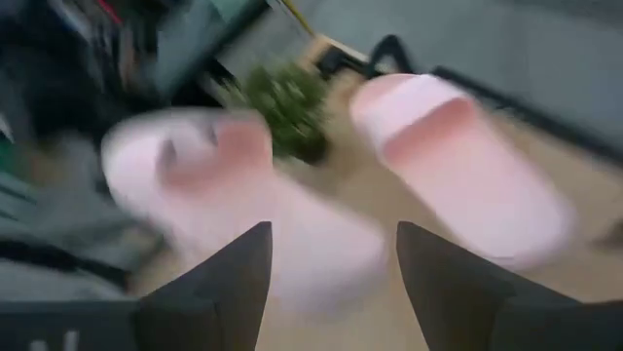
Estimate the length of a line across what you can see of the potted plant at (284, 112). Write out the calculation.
True size ≈ 14.1 cm
Endpoints: (282, 65), (286, 155)
Size in the image = sqrt((286 - 282)^2 + (155 - 65)^2) = 90 px
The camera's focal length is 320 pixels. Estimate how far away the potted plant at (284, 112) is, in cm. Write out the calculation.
Depth = focal length * true size / size in the image = 320 * 14.1 / 90 = 50.1 cm
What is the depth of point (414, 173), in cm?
29.3
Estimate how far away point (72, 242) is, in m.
0.663
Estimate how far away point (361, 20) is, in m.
2.279
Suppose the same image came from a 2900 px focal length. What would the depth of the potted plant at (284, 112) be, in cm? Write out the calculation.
Depth = focal length * true size / size in the image = 2900 * 14.1 / 90 = 454.3 cm
